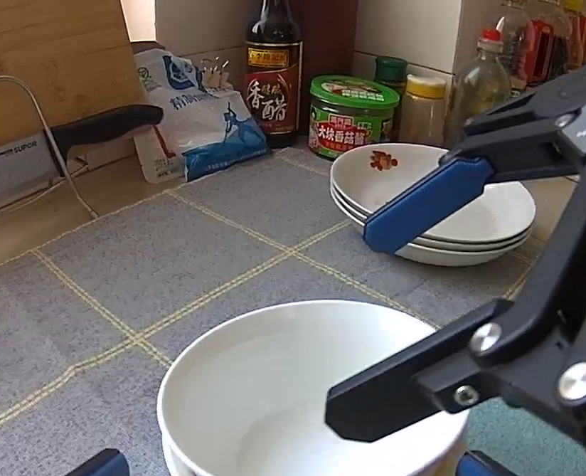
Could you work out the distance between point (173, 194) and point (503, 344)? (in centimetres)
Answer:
45.4 cm.
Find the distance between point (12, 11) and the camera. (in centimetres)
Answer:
40.6 cm.
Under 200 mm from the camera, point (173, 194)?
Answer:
Nope.
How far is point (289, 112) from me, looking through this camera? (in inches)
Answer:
24.7 in.
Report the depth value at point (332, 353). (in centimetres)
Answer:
22.0 cm.
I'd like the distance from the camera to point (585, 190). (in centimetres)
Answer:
11.6 cm.
